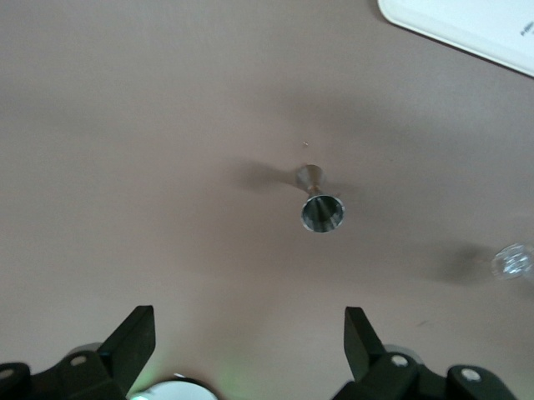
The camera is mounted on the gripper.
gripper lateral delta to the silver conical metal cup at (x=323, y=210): 7.2 cm to the right
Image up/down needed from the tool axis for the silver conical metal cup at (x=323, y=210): up
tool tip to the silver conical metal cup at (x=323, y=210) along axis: 21.2 cm
